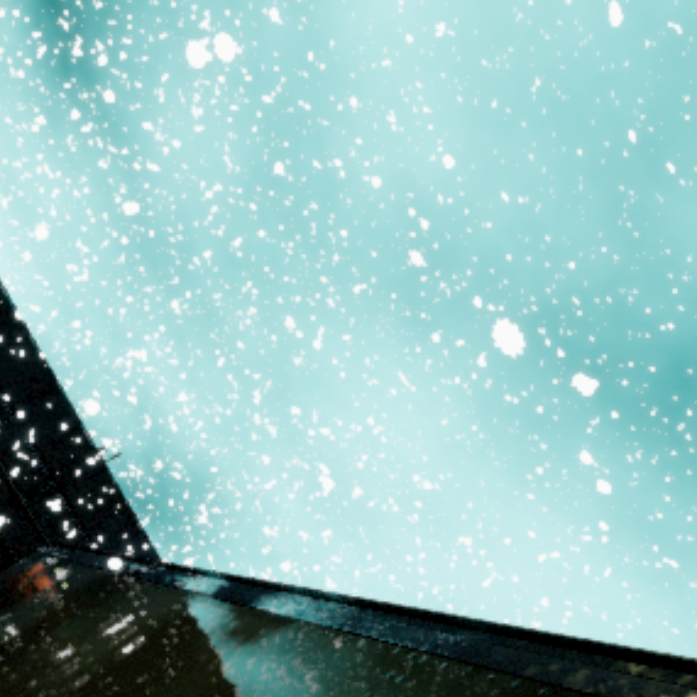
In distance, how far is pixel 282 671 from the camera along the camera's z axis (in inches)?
127

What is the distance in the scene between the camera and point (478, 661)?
2.61 metres

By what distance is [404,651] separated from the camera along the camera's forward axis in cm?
293

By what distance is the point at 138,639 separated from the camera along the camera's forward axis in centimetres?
447

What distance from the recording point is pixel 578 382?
5258mm

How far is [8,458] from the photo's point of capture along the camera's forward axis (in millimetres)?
34232

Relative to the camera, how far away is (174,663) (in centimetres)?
385

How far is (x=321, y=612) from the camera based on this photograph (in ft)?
11.9

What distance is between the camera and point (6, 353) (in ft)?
115
